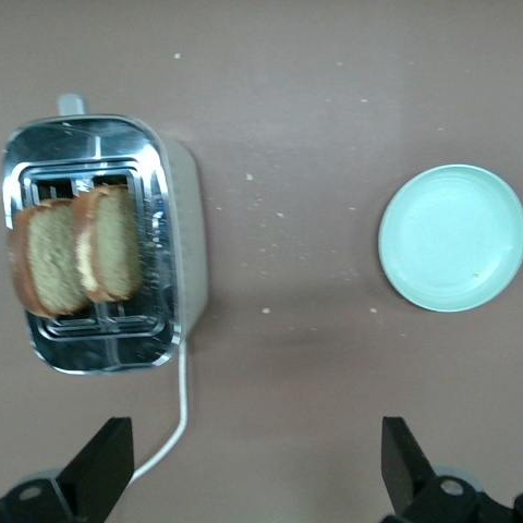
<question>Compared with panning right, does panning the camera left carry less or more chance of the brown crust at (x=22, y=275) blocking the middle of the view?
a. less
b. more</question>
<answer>b. more</answer>
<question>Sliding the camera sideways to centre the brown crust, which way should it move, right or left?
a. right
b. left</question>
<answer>b. left</answer>
